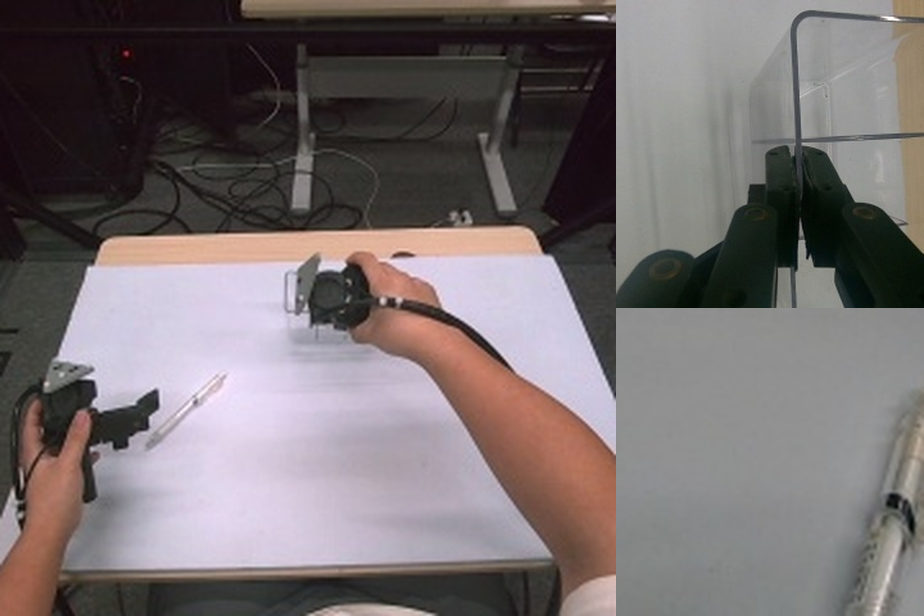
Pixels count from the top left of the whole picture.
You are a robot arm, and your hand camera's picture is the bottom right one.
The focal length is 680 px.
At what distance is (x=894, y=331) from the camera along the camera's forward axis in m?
0.247

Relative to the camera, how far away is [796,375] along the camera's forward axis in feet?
0.720

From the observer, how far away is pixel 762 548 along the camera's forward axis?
0.178 metres

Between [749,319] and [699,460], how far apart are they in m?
0.064

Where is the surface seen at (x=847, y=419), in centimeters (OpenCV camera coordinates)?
(2.2, -1.3, 21.4)

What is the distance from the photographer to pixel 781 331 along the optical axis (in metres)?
0.230

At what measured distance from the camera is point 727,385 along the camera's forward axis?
209mm

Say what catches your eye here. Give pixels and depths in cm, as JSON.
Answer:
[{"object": "pen", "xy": [881, 592], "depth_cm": 17.3}]

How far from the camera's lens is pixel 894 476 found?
19.9 centimetres

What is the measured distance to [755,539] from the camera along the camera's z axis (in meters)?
0.179

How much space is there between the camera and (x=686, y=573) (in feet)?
0.548

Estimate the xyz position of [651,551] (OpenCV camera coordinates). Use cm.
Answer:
(-3.0, 2.2, 16.7)
